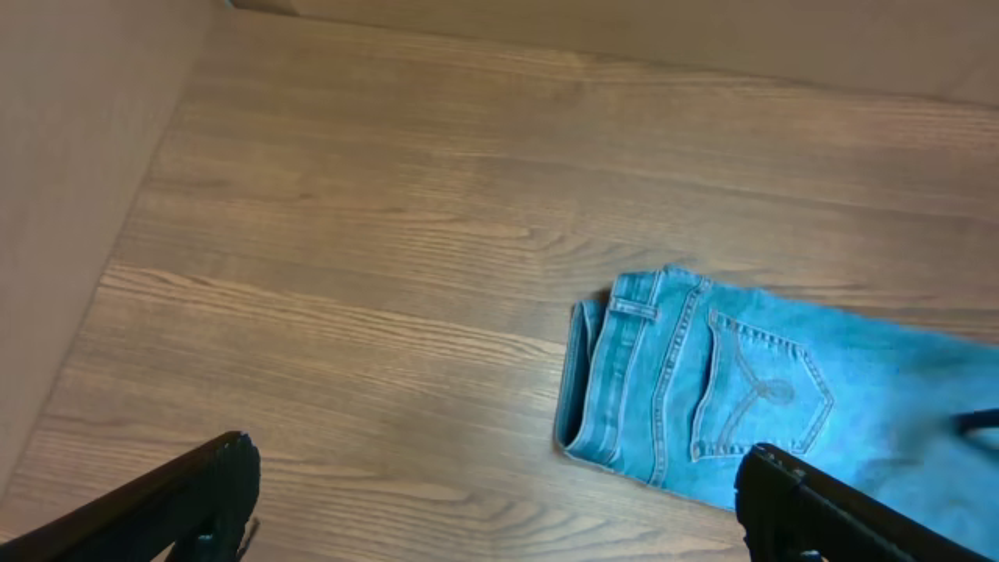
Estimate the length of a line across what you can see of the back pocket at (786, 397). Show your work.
Physical size ≈ 12.6 cm
Edge pixels: (708, 386), (831, 404)
Size in pixels = √((831 − 708)² + (404 − 386)²) = 124 px
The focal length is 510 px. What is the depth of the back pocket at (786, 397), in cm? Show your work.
Depth = focal length × physical size ÷ size in pixels = 510 × 12.6 ÷ 124 = 51.8 cm
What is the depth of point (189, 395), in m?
0.527
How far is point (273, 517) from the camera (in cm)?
49.1
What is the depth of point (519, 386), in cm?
52.3
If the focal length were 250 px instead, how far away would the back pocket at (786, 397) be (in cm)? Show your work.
Depth = focal length × physical size ÷ size in pixels = 250 × 12.6 ÷ 124 = 25.4 cm
